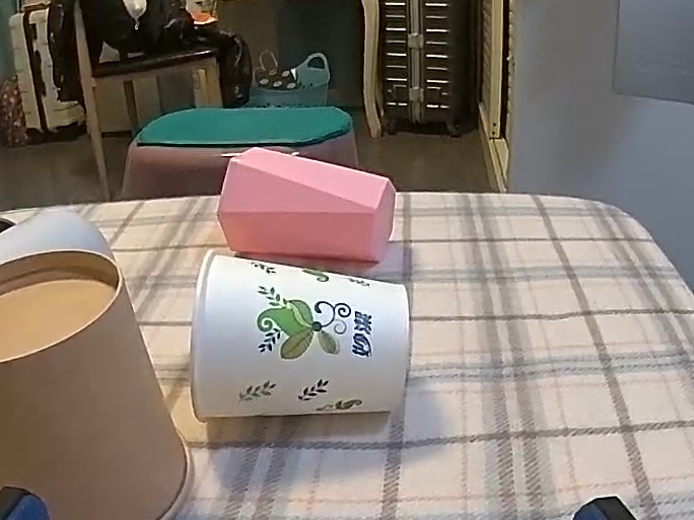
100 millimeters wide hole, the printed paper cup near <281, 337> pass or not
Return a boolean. true
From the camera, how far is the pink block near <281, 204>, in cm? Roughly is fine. 36
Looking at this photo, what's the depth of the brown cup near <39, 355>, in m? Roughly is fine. 0.17
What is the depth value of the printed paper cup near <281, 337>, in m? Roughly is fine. 0.23
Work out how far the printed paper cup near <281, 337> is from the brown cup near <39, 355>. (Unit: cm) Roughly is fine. 9
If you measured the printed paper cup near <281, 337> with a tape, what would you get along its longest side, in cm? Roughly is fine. 8
